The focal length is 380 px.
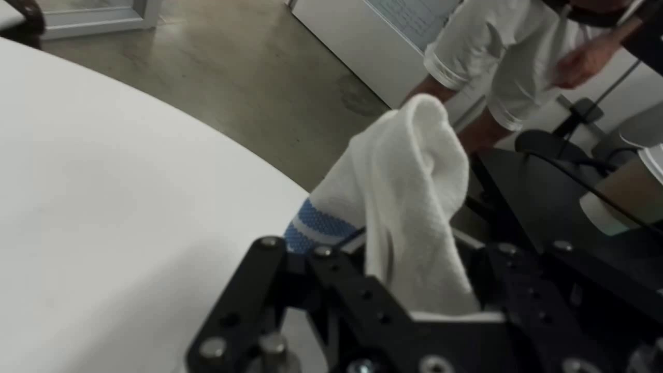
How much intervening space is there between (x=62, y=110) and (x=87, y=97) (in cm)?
2.2

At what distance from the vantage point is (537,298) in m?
0.096

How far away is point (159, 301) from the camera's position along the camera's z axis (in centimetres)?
23.1

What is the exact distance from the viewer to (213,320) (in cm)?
9.2

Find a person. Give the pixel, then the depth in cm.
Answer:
(502, 68), 117.8 cm

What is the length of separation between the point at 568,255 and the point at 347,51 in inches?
87.58

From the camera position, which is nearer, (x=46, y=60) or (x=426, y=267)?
(x=426, y=267)

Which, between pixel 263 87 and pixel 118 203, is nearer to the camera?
pixel 118 203

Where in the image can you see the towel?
(398, 171)

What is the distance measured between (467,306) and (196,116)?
148.2 cm

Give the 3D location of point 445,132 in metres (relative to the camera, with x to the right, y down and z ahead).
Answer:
(0.043, -0.021, 0.143)

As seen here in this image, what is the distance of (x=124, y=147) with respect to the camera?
0.927ft

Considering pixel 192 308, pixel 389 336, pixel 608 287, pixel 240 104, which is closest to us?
pixel 389 336

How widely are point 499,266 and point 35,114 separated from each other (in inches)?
12.02

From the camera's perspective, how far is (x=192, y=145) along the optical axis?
0.315 meters

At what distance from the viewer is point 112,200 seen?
0.834 feet

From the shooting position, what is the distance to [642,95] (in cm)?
154.7

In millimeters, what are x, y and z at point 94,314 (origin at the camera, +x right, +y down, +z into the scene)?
(-131, 70, 210)

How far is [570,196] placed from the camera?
501mm
